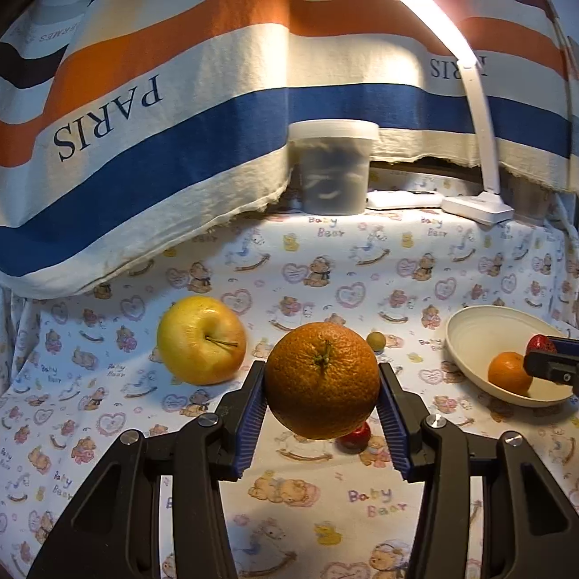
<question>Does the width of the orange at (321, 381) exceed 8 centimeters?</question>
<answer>no</answer>
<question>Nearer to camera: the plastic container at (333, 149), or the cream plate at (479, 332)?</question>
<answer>plastic container</answer>
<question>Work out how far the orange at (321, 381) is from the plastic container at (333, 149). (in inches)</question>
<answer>9.8</answer>
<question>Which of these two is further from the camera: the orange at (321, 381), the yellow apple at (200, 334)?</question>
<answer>yellow apple</answer>
